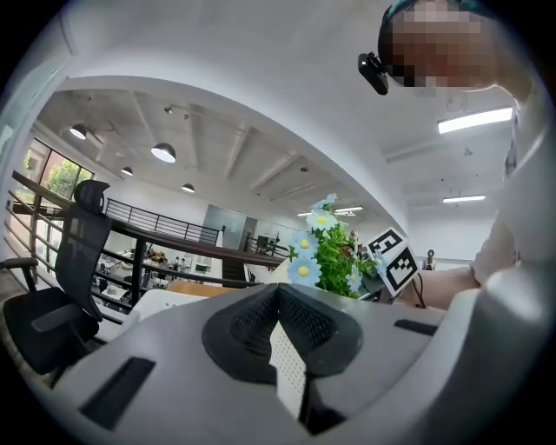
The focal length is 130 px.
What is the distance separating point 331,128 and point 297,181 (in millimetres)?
3550

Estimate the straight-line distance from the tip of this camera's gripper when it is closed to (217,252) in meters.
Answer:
0.866

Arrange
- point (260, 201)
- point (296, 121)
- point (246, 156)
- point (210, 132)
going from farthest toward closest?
point (260, 201)
point (246, 156)
point (210, 132)
point (296, 121)

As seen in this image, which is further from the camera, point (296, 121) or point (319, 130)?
point (319, 130)

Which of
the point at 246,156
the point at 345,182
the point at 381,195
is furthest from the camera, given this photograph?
the point at 246,156

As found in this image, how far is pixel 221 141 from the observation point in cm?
370.3

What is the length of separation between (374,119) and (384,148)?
3.064 feet

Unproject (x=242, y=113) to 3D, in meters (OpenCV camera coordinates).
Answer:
(-0.300, -0.973, 0.971)

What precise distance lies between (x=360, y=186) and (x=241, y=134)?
3288 mm

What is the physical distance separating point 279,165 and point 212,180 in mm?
3750

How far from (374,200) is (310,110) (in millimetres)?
1768

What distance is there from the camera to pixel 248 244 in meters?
6.716

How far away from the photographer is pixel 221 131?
329.1cm

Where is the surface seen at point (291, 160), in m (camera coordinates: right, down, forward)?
(0.471, -1.889, 3.841)

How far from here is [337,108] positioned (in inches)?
61.40

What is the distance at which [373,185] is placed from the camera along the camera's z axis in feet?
6.432

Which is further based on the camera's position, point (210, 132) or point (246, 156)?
point (246, 156)

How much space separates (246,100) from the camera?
90.2cm

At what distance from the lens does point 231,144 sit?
3.847 m

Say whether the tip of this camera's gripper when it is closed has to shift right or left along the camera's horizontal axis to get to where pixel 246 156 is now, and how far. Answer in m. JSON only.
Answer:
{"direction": "left", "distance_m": 1.078}

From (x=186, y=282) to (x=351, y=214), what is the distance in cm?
570.2

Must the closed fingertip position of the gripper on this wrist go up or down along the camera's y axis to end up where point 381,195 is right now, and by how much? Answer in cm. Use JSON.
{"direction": "up", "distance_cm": 54.4}

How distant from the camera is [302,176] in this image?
462.7 centimetres

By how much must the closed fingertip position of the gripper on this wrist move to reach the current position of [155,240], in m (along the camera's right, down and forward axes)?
(-0.790, 0.070, 0.559)

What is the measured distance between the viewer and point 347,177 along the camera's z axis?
1610mm

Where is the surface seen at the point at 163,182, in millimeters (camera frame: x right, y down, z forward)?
(-5396, -1887, 5052)

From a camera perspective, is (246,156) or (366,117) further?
(246,156)
